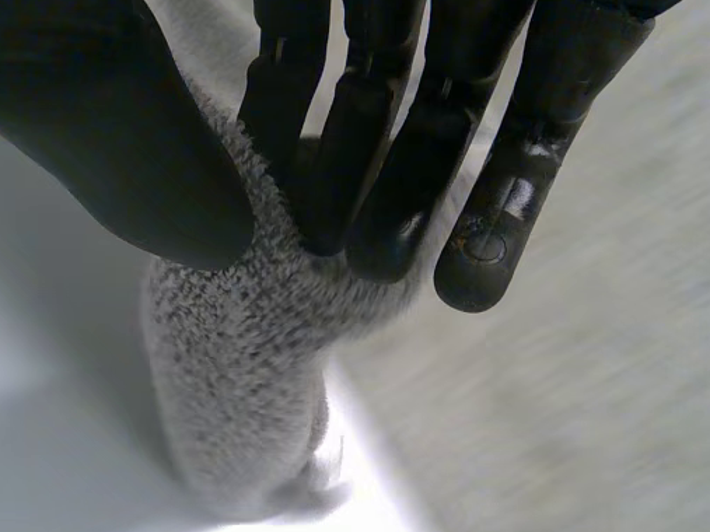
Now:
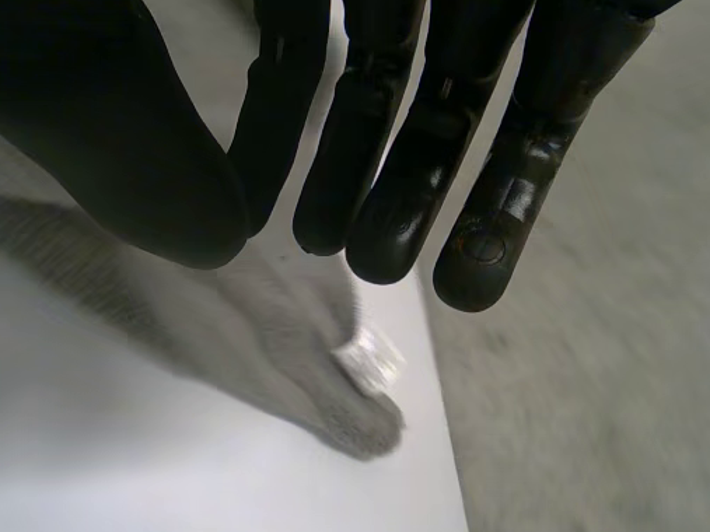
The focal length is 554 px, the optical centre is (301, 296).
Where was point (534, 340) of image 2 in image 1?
[416, 332]
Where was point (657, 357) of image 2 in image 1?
[521, 313]
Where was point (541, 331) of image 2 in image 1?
[418, 322]
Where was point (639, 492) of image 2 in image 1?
[545, 434]
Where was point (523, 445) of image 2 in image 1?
[439, 430]
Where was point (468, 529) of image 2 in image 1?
[420, 522]
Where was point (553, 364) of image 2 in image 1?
[440, 348]
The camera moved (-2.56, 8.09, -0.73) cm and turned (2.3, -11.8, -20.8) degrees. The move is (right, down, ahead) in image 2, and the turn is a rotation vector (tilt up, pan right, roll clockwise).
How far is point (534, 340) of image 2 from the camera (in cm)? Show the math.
Same point in image 1: (416, 332)
Lens distortion: small
Without the rotation = (416, 332) rotated by (-2.3, 11.8, 20.8) degrees = (514, 420)
Shift in y = 420 − 340 = 80 px
Pixels from centre = 420 − 296 = 124 px
Depth = (focal length × move down − pixels from centre × move ahead) / shift = (554 × 8.09 − 124 × (-0.73)) / 80 = (4481.86 − (-90.52)) / 80 = 4572.38 / 80 = 57.2 cm
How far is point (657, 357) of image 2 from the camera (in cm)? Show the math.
Same point in image 1: (521, 313)
Lens distortion: small
Without the rotation = (521, 313) rotated by (-2.3, 11.8, 20.8) degrees = (638, 446)
Shift in y = 446 − 357 = 89 px
Pixels from centre = 446 − 296 = 150 px
Depth = (focal length × move down − pixels from centre × move ahead) / shift = (554 × 8.09 − 150 × (-0.73)) / 89 = (4481.86 − (-109.5)) / 89 = 4591.36 / 89 = 51.6 cm
